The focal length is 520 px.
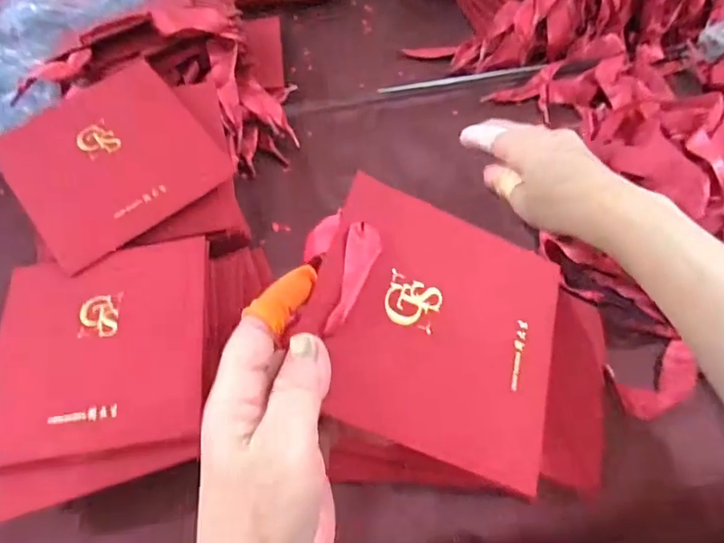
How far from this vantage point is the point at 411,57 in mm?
598

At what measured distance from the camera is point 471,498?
13.29 inches

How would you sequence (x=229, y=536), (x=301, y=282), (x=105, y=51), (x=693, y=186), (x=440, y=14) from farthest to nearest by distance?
(x=440, y=14) > (x=105, y=51) > (x=693, y=186) > (x=301, y=282) > (x=229, y=536)

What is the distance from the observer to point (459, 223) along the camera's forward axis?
317 millimetres

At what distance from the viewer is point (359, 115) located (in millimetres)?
535

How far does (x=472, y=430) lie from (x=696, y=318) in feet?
0.519

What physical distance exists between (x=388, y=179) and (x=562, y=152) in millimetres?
171

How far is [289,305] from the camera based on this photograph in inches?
10.13

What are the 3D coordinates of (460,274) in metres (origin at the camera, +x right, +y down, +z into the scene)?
(0.056, 0.002, 0.295)

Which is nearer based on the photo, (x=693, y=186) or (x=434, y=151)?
(x=693, y=186)

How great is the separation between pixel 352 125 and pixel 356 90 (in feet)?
0.212

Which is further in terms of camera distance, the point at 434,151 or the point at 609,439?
the point at 434,151

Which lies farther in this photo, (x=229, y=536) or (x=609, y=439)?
(x=609, y=439)

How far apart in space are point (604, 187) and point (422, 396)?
190 millimetres

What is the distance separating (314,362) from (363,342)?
35 mm

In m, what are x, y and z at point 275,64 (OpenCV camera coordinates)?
(-0.095, -0.228, 0.574)

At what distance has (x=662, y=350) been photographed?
38.9 centimetres

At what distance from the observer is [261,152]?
0.507m

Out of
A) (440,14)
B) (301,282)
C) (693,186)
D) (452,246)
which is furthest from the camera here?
(440,14)

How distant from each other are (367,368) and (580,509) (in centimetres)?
18.8

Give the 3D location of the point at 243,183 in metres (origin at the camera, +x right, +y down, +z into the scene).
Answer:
(-0.111, -0.082, 0.486)

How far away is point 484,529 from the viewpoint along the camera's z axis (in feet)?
1.080

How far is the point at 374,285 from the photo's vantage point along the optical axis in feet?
0.894
